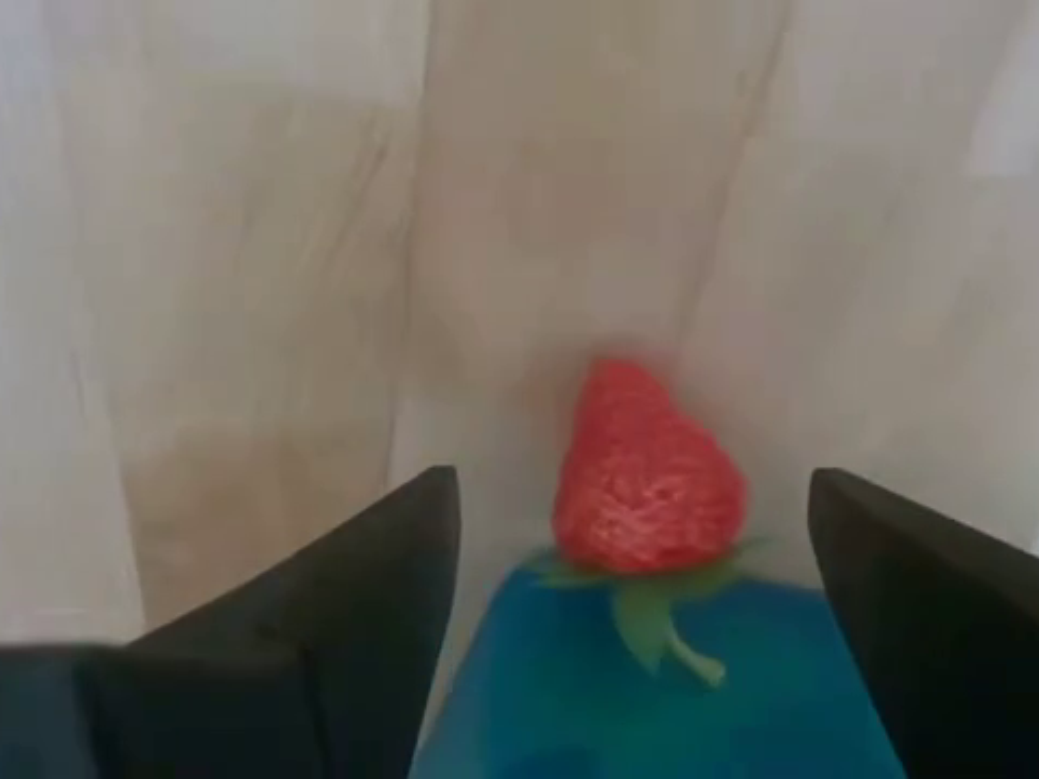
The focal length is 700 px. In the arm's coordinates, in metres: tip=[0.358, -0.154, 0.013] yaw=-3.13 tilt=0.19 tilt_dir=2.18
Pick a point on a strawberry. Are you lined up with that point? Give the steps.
Strawberry: pixel (646, 487)
Where the gripper would land: (613, 473)
Error right in the image: about 0.006 m
Error up in the image: about -0.002 m
Image right, in the arm's axes = (cos(yaw), sin(yaw)) = (cos(-3.13), sin(-3.13)) = (-1.000, -0.012)
Image up, in the arm's axes = (-sin(yaw), cos(yaw)) = (0.012, -1.000)
Move = error right * image right + error up * image up = 0.006 * (-1.000, -0.012) + (-0.002) * (0.012, -1.000) = (-0.006, 0.002) m
New position = tip + move = (0.358, -0.154) + (-0.006, 0.002) = (0.352, -0.152) m
Length of the move = sqrt((-0.006)^2 + 0.002^2) = 0.006 m
Lined up (within 0.02 m)? 0.006 < 0.02, so yes
